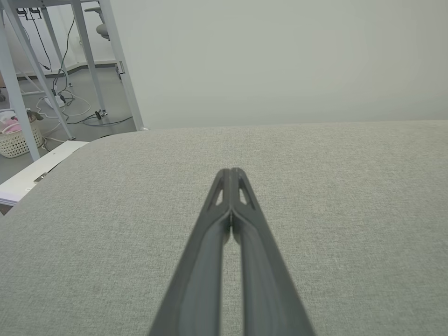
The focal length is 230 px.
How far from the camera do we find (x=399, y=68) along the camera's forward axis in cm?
58.6

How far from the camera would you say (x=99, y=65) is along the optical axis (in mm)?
2622

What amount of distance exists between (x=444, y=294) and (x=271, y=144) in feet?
0.90

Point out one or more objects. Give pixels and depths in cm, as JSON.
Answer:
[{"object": "laundry basket", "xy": [13, 135], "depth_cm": 112.4}]

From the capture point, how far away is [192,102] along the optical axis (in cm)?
69.9

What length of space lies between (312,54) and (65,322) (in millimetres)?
694

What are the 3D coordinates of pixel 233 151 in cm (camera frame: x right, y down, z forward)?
(1.6, -2.9, 38.0)

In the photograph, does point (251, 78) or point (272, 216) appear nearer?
point (272, 216)

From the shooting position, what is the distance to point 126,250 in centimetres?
24.6

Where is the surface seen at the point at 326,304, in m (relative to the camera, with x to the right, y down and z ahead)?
(0.086, 0.115, 0.192)

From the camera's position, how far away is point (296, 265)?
0.716ft

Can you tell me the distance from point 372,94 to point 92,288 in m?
0.76

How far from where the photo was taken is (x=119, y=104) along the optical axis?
5.683ft

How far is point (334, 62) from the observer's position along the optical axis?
23.33 inches

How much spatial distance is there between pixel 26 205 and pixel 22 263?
0.12m

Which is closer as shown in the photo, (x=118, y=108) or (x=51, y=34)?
(x=118, y=108)

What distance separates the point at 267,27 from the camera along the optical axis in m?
0.56

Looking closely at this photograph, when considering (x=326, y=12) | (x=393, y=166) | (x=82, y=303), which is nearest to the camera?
(x=82, y=303)
